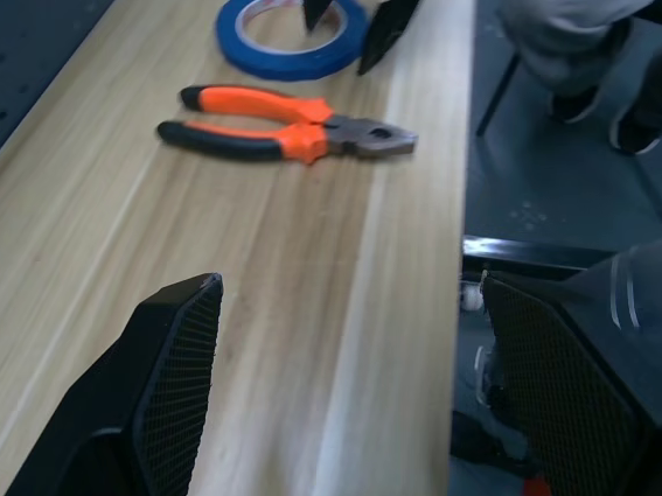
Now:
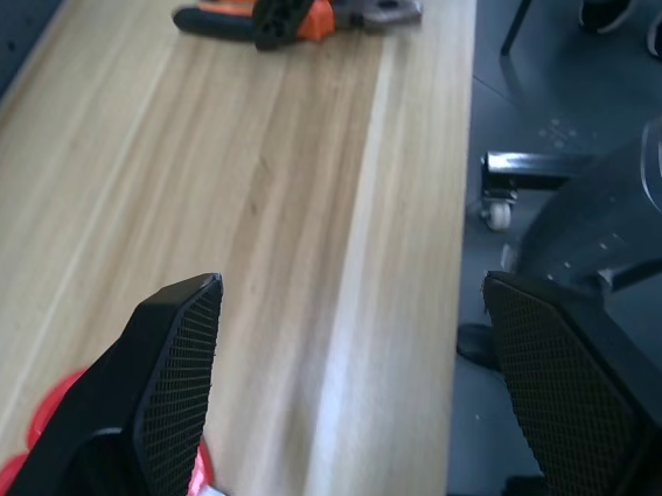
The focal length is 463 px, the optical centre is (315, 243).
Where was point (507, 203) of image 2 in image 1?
[480, 284]
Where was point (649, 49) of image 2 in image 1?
[612, 143]
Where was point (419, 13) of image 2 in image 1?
[412, 143]
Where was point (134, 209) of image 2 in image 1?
[97, 341]
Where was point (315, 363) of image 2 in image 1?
out of view
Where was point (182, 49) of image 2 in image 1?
[163, 161]
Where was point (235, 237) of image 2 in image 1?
hidden
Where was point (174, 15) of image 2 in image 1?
[160, 123]
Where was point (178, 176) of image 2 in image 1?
hidden
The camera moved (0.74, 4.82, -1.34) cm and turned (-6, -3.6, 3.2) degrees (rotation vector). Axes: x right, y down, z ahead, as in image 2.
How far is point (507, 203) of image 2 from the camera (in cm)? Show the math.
Match in image 1: (480, 284)
Lens distortion: small
Without the rotation = (480, 284) rotated by (6, 3.6, -3.2) degrees = (514, 226)
Parallax in y = 226 - 203 = 23 px
Pixels from centre = 226 - 243 = -17 px
Depth = (focal length × move down - pixels from centre × move ahead) / parallax = (463 × 4.82 - (-17) × (-1.34)) / 23 = (2231.66 - 22.78) / 23 = 2208.88 / 23 = 96.0 cm
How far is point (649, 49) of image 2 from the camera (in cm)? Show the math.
Match in image 1: (612, 143)
Lens distortion: too large to triangulate
Depth ≈ 104.2 cm
